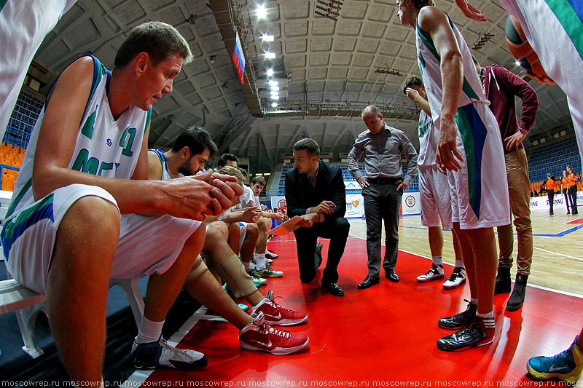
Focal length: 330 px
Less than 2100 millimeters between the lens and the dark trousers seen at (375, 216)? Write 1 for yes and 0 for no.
0
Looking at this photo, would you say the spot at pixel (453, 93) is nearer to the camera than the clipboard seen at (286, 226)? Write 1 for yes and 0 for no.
1
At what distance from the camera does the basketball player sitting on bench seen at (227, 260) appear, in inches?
76.8 inches
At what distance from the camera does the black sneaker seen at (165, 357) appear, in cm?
144.3 centimeters
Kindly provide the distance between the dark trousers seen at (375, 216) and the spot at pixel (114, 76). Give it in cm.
243.9 centimeters
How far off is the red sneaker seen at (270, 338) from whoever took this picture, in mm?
1610 millimeters
